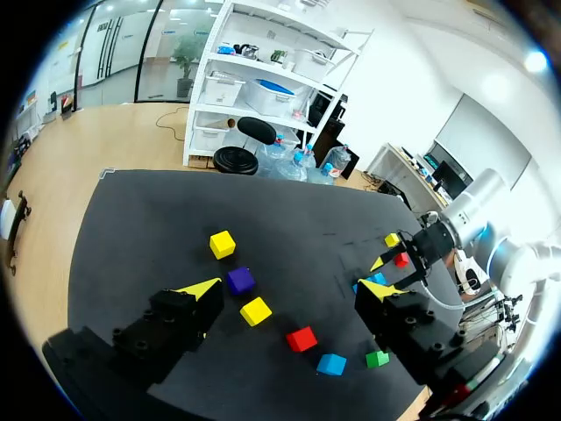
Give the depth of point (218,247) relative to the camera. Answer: 262 millimetres
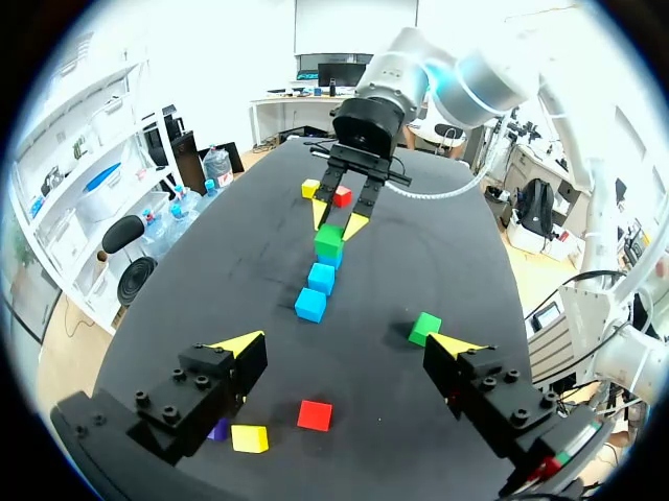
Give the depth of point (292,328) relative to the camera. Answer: 268 millimetres
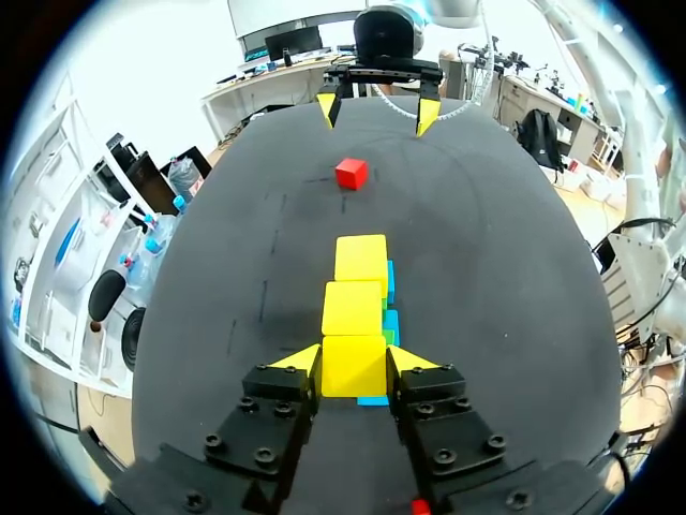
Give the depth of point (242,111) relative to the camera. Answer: 2406 millimetres
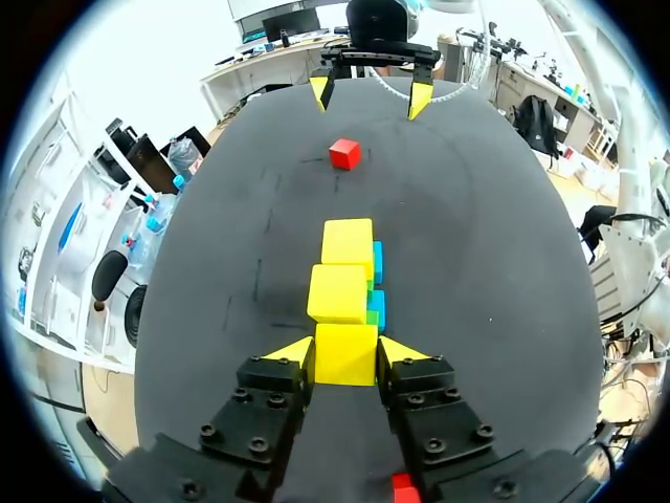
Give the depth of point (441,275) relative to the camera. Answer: 207 millimetres
